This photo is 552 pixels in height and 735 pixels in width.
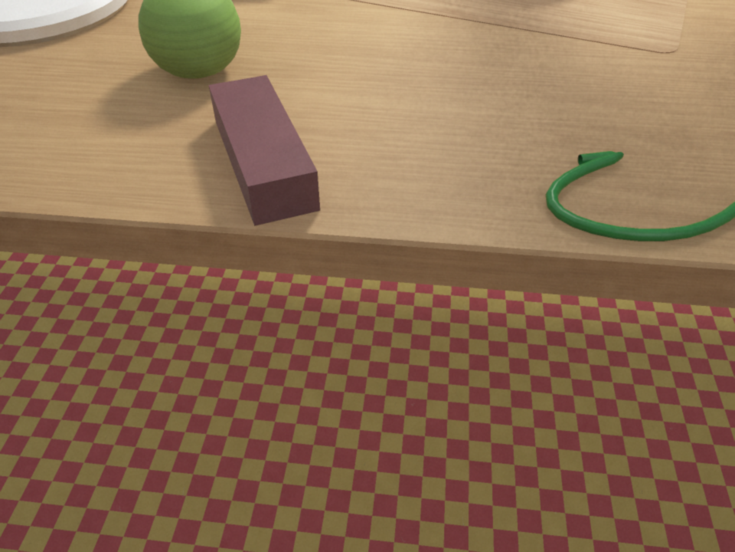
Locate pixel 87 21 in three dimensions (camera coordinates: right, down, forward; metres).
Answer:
(-0.205, -0.186, 0.472)

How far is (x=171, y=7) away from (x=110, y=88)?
73mm

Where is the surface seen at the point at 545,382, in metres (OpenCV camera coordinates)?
(0.286, 0.171, 1.035)

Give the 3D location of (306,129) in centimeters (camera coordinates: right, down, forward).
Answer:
(-3.6, -8.6, 38.2)

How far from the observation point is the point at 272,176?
0.309 m

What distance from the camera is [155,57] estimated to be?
40.1cm

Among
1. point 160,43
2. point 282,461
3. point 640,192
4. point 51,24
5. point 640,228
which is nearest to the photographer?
point 640,228

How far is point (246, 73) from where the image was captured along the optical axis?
431 millimetres

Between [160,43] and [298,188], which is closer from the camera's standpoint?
[298,188]

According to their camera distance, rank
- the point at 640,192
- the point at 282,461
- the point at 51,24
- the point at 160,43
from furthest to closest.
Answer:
the point at 282,461 > the point at 51,24 > the point at 160,43 > the point at 640,192

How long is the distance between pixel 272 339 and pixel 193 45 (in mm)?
755

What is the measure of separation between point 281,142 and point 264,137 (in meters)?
0.010

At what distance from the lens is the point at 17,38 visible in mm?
453

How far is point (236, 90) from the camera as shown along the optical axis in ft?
1.202

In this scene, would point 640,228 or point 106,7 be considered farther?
point 106,7

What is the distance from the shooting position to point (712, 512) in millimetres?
882

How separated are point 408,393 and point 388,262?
728 millimetres

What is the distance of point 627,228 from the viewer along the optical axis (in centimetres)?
30.8

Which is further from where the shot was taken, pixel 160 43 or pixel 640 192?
pixel 160 43

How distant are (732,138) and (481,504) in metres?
0.653

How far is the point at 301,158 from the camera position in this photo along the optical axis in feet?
1.047

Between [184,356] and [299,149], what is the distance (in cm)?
82.2

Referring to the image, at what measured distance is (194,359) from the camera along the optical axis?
1.070m
